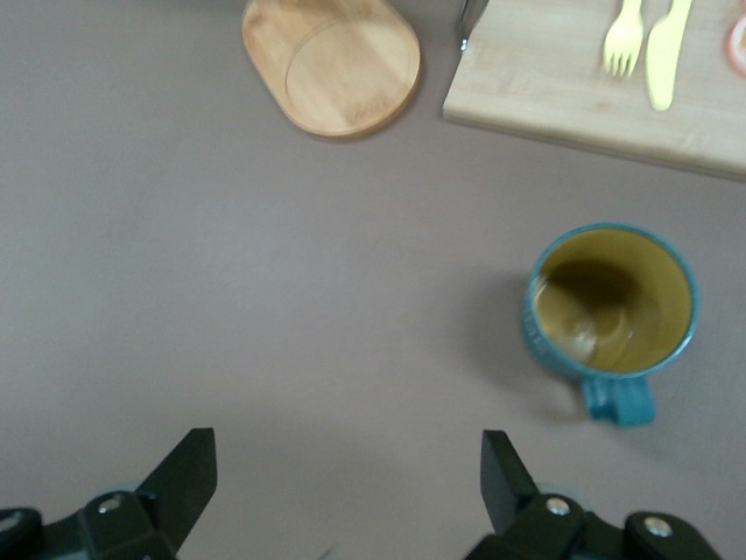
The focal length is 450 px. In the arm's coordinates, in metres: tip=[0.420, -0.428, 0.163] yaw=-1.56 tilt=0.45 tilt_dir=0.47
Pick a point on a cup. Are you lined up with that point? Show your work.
Cup: pixel (610, 314)
Going straight down, the gripper lands at: (413, 442)
Error right in the image ≈ 0.144 m
Error up in the image ≈ 0.084 m
Image right, in the arm's axes = (cos(yaw), sin(yaw)) = (cos(-1.56), sin(-1.56)) = (0.011, -1.000)
Image up, in the arm's axes = (-sin(yaw), cos(yaw)) = (1.000, 0.011)
Move = error right × image right + error up × image up = 0.144 × (0.011, -1.000) + 0.084 × (1.000, 0.011) = (0.086, -0.143) m
Target = tip + move = (0.420, -0.428) + (0.086, -0.143) = (0.506, -0.571) m
Length of the move = √(0.086² + (-0.143)²) = 0.167 m
Lined up (within 0.02 m)? 0.167 ≥ 0.02, so no
